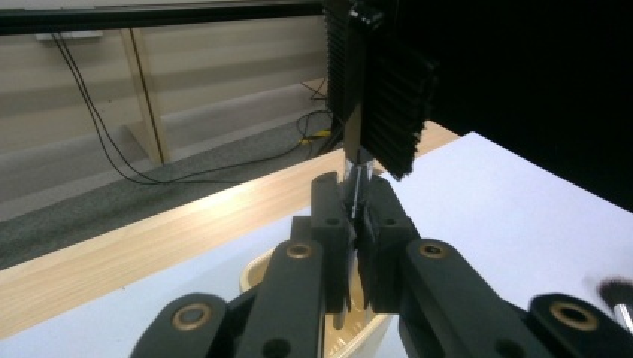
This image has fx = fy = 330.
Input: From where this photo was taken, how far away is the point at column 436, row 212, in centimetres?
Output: 42.2 centimetres
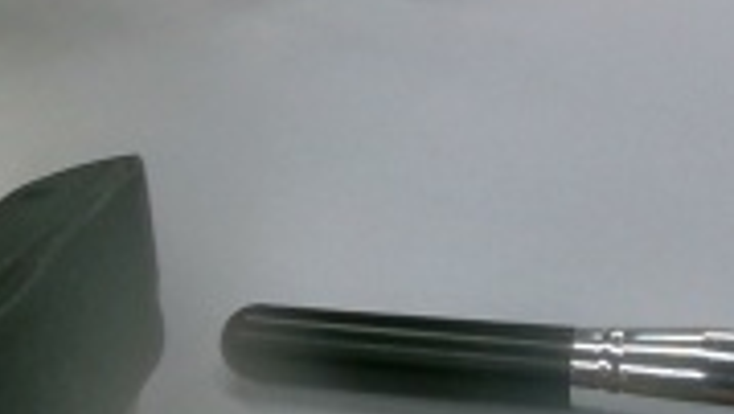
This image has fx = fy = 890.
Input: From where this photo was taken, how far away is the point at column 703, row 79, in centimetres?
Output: 27.6 centimetres
